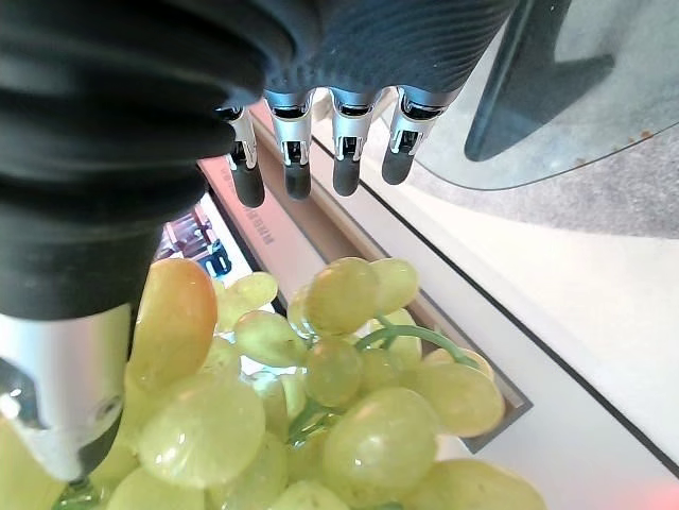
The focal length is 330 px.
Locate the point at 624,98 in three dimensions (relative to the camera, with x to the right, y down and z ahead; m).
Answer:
(0.355, -0.202, 0.385)

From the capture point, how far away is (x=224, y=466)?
0.231ft

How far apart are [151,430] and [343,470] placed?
44 mm

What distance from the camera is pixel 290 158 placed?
0.157m

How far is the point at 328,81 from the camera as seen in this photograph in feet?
0.282

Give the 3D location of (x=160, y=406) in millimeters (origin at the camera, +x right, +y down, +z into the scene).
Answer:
(-38, 32, 79)

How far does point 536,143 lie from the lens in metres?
0.518

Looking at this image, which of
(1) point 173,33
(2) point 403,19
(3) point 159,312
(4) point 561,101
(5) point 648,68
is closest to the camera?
(1) point 173,33

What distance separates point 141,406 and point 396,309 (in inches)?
3.50

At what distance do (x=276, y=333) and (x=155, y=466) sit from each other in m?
0.045

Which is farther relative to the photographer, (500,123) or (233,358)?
(500,123)

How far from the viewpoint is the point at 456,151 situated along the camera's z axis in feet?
2.192

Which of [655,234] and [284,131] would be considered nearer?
[284,131]

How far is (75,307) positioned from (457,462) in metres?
0.071

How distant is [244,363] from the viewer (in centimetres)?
9.6

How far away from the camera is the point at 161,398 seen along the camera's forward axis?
0.269 feet

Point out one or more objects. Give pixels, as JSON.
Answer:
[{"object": "grapes", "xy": [318, 404]}]

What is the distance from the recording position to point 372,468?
0.076 metres
